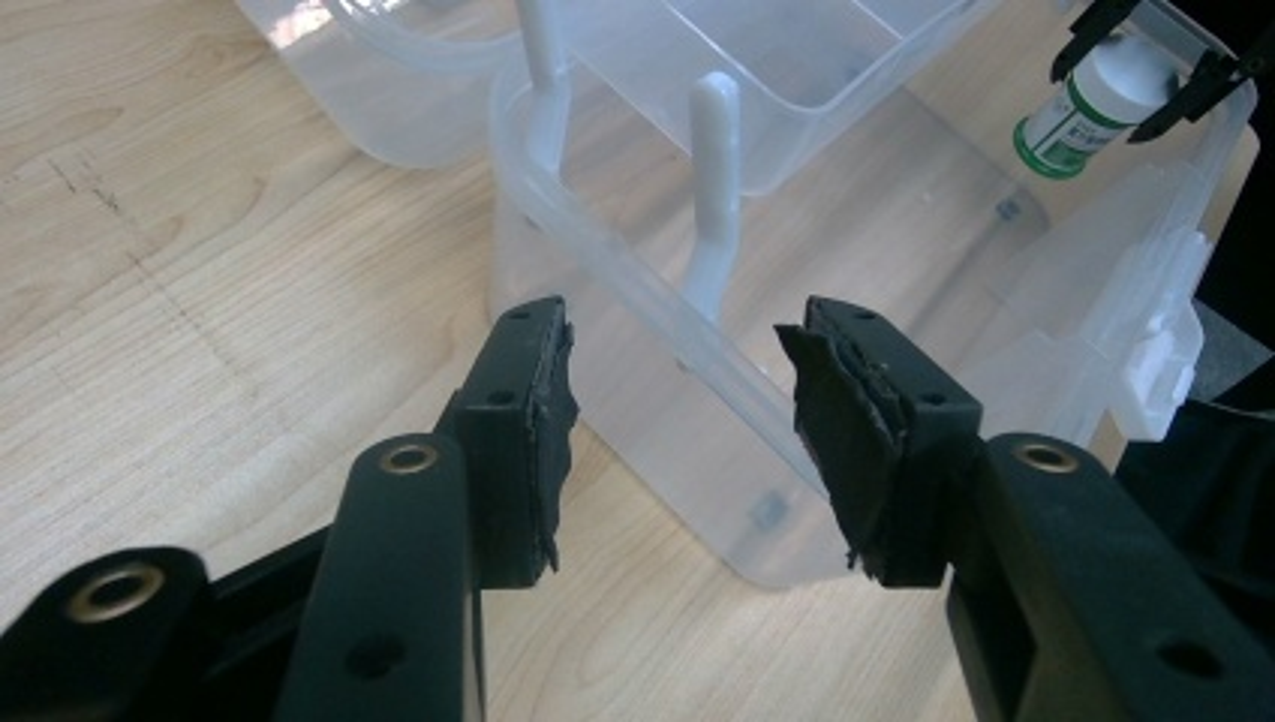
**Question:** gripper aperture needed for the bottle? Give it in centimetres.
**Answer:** Around 3.4 centimetres across.

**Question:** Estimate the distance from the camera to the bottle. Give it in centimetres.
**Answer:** Approximately 28.4 centimetres.

